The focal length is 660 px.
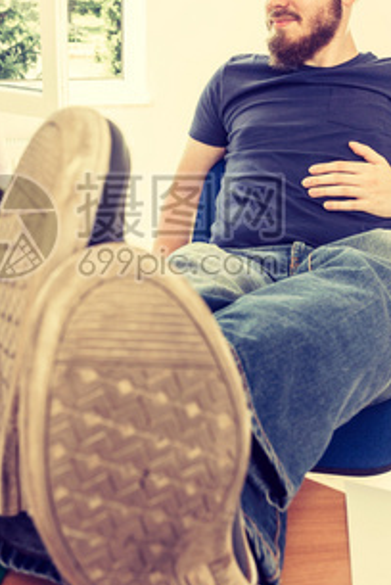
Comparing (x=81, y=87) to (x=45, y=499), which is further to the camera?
(x=81, y=87)

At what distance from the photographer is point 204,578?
0.51 meters

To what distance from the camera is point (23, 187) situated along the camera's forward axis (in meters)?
0.57

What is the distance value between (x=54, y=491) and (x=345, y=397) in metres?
0.47

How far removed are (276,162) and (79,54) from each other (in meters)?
1.86

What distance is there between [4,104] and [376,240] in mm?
1635

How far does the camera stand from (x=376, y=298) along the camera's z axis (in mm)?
939

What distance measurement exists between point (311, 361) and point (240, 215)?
70 centimetres

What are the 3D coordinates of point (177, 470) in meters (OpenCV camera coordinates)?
(-0.01, 0.12, 0.47)

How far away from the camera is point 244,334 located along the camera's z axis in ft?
2.48

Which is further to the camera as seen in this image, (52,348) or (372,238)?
(372,238)

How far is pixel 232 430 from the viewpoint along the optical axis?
1.57 ft

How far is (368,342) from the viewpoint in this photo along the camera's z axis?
0.88m

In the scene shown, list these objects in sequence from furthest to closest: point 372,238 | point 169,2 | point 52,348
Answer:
1. point 169,2
2. point 372,238
3. point 52,348

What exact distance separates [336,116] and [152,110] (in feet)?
4.71

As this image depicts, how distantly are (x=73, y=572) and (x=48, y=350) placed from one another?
0.51 feet

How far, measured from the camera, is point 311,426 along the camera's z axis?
0.77 metres

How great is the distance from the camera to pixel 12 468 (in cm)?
49

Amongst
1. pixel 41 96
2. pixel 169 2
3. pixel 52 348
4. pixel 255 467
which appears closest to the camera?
pixel 52 348

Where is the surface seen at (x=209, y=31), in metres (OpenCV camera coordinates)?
(0.06, -1.09, 2.68)

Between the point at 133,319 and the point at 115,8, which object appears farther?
the point at 115,8

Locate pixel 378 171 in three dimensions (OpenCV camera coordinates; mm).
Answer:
(365, -247, 1364)

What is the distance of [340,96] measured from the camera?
1.47m
